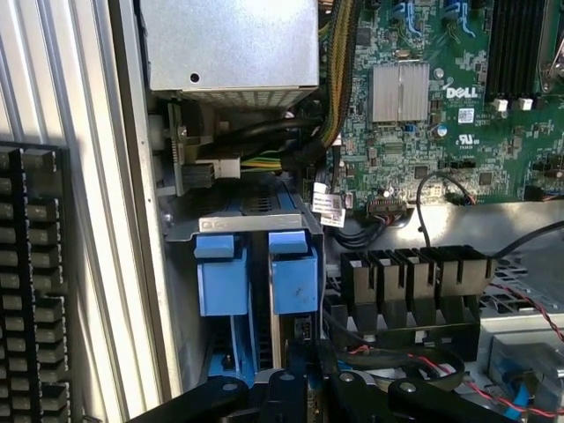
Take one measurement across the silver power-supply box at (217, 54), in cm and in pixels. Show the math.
Actual span ≈ 6.1 cm
Endpoints: (147, 54), (318, 54)
Span in pixels = 318 - 147 = 171 px
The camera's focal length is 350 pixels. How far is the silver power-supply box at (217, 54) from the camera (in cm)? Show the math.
Distance from the camera = focal length * actual span / span in pixels = 350 * 6.1 / 171 = 12.5 cm
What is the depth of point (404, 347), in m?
0.230
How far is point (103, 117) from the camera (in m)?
0.281
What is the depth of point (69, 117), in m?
0.279
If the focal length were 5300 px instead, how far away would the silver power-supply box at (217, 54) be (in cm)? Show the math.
Distance from the camera = focal length * actual span / span in pixels = 5300 * 6.1 / 171 = 189.1 cm
